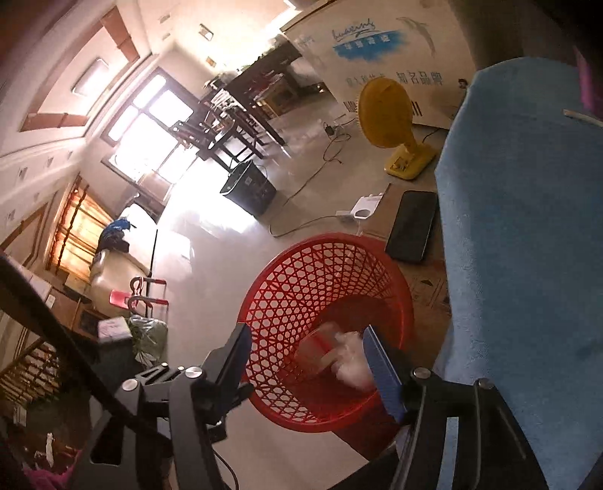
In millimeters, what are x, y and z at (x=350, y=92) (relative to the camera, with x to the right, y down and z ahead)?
(284, -1083, 1136)

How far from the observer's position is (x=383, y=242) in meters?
0.384

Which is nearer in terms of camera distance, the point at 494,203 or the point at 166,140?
the point at 494,203

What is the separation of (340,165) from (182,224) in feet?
7.370

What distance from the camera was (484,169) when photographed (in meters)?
0.145

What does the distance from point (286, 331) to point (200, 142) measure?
2.456m

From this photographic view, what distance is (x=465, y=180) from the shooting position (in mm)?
154

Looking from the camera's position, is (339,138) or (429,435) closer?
(429,435)

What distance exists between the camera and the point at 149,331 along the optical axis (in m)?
1.546

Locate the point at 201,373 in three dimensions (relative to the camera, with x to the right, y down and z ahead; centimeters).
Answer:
(-3.7, 3.8, 7.0)

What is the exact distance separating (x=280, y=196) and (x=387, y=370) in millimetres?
1554

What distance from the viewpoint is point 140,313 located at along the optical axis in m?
1.891

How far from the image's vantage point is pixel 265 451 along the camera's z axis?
2.552 ft

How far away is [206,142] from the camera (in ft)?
6.852

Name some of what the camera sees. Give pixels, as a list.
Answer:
- windows [151, 124]

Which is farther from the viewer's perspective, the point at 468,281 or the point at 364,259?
the point at 364,259

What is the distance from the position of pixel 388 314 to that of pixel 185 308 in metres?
1.797

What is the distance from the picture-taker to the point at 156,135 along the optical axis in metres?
3.497
